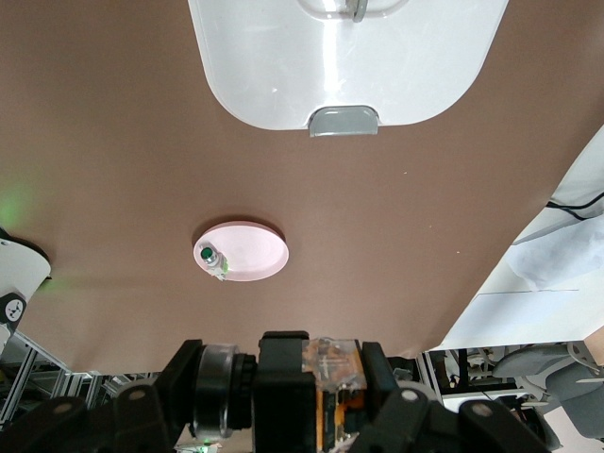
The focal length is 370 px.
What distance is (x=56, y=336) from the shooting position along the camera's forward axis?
956mm

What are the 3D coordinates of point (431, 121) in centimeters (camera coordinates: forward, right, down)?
(52.8, 18.4, -15.8)

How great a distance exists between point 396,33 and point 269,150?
0.29m

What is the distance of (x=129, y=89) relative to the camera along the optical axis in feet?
1.49

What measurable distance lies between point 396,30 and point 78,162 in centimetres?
47.9

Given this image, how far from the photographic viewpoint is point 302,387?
0.12 metres

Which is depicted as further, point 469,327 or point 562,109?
point 469,327

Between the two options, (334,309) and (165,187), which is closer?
(165,187)

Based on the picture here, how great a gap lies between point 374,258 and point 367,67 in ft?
1.76

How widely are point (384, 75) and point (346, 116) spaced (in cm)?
4.7

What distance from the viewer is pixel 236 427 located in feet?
0.42

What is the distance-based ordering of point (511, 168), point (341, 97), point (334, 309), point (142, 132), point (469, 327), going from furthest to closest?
point (469, 327) → point (334, 309) → point (511, 168) → point (142, 132) → point (341, 97)

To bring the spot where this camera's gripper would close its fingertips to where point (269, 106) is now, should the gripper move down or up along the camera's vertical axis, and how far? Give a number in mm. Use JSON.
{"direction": "up", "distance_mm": 173}

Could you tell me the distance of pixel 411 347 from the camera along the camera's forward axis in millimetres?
1227

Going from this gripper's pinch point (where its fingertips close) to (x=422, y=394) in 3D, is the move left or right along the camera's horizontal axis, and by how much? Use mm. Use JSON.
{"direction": "right", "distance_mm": 47}

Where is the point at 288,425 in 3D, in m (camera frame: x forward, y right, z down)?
(0.124, -0.006, 0.066)

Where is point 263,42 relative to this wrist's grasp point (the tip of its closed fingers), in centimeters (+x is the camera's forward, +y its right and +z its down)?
(11.7, -2.2, -20.7)

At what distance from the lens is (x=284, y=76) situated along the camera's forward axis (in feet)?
1.00

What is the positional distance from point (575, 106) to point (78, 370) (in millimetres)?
1413

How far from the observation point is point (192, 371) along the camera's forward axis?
0.14 meters

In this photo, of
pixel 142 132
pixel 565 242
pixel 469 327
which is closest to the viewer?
pixel 142 132

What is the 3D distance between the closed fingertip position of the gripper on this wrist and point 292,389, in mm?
42

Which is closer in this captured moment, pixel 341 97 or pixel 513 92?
pixel 341 97

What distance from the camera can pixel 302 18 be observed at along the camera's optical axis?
270mm

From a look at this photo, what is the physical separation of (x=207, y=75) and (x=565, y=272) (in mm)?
971

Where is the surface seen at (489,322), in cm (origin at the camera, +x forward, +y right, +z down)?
(112.7, 57.1, 28.4)

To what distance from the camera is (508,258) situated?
84.2 cm
